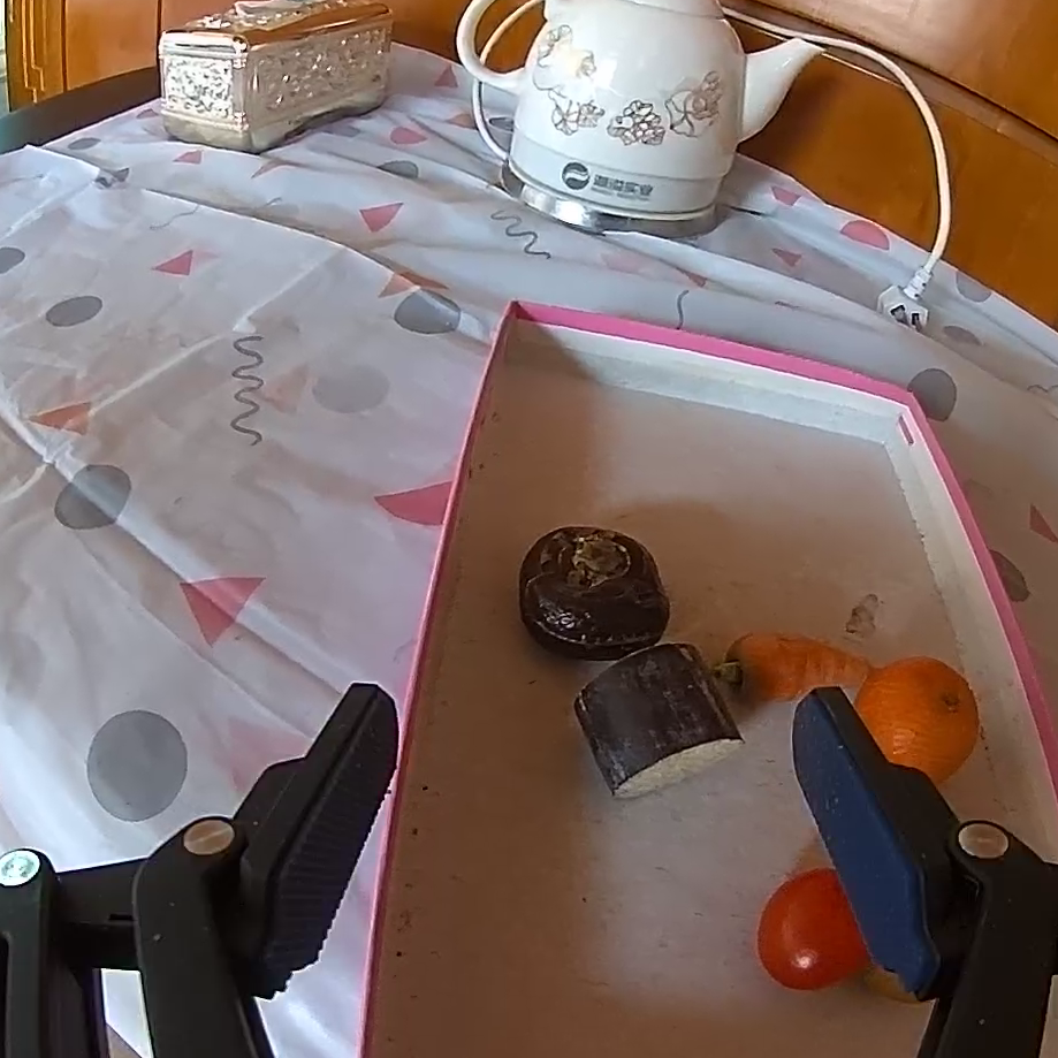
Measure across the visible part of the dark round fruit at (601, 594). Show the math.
Actual size ≈ 4.1 cm
Opposite edges: (518, 594), (667, 594)
Size in pixels = 667 - 518 = 149 px
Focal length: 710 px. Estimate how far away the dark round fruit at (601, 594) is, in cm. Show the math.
Distance from the camera = focal length × actual size / size in pixels = 710 × 4.1 / 149 = 19.5 cm
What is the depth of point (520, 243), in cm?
36.5
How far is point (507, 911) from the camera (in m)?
0.144
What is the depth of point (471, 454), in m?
0.217
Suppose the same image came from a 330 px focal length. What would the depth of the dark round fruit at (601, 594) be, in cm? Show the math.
Distance from the camera = focal length × actual size / size in pixels = 330 × 4.1 / 149 = 9.1 cm
